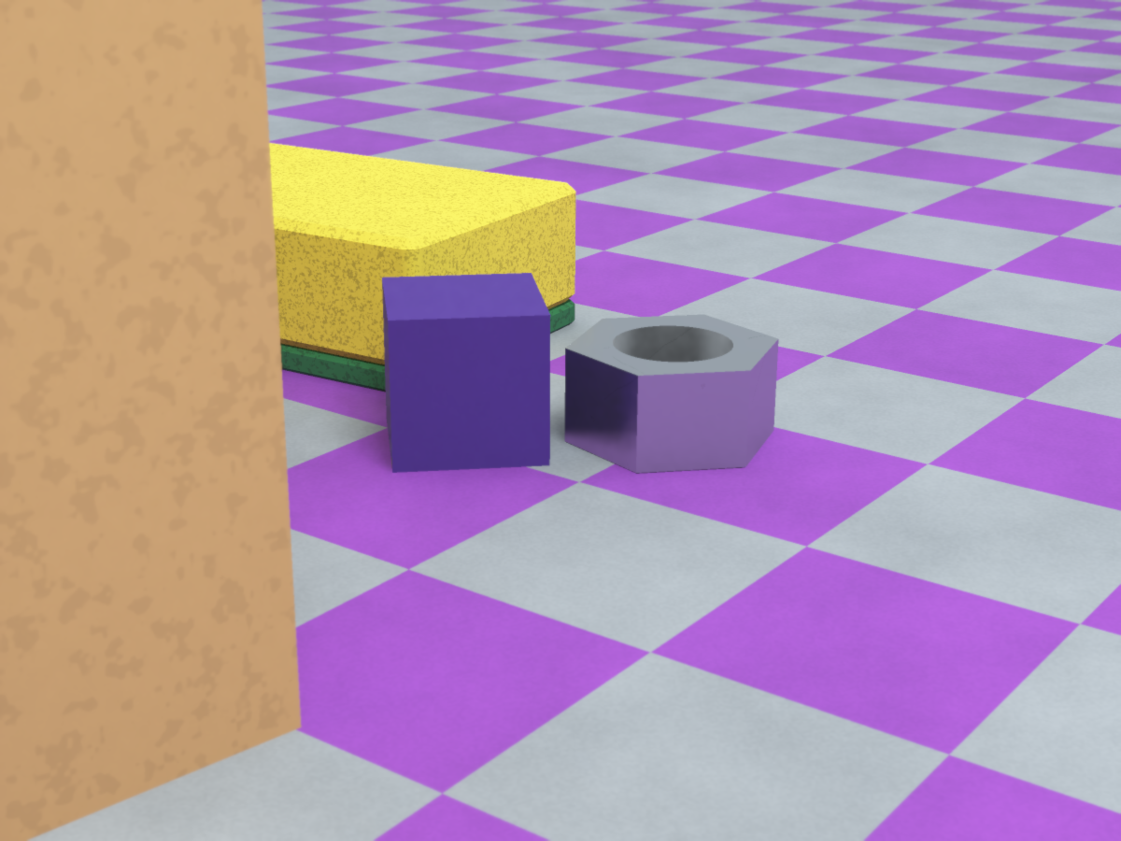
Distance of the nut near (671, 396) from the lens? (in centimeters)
~32.8 cm
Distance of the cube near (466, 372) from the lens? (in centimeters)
~32.7 cm
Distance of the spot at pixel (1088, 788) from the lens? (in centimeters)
~22.7 cm
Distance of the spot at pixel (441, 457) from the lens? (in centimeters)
~33.3 cm
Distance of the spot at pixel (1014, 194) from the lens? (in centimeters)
~57.0 cm
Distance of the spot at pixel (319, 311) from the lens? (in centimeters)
~37.9 cm
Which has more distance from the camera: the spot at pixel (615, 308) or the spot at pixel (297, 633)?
The spot at pixel (615, 308)
